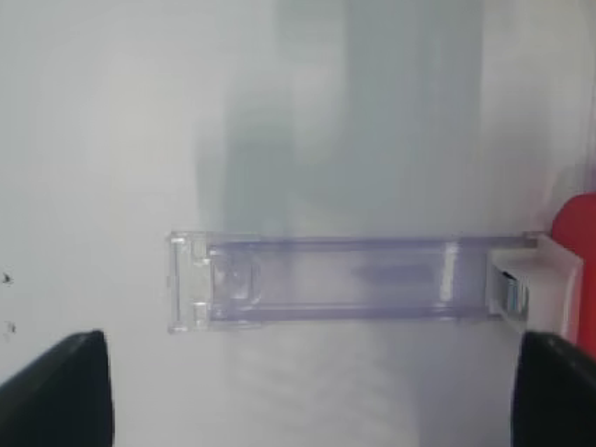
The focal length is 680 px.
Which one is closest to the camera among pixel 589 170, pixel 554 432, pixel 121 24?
pixel 554 432

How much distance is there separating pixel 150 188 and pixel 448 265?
0.12 meters

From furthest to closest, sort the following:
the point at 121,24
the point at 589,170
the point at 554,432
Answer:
the point at 589,170
the point at 121,24
the point at 554,432

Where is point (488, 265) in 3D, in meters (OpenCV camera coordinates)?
(0.077, 0.017, 0.276)

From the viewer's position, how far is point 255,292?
0.27 metres

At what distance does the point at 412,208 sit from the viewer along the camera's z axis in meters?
0.27

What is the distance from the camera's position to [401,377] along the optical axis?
0.940 feet

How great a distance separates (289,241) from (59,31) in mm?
114

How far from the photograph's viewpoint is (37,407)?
9.2cm

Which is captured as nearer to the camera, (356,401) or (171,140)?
(171,140)

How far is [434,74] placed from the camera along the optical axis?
257 mm

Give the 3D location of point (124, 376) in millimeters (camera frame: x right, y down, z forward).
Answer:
(-70, 61, 280)

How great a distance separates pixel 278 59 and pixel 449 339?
13.2cm

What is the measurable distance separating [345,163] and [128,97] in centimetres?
8.5

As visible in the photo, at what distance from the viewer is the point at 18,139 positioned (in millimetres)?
256

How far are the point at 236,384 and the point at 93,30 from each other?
0.15 meters

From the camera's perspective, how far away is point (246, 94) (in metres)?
0.26

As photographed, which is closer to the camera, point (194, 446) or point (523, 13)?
point (523, 13)

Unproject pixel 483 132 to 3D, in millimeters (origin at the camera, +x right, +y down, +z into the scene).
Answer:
(71, -35, 263)

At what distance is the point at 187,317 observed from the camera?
10.83 inches

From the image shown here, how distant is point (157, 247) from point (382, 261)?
88mm

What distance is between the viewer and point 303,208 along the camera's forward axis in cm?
26.7
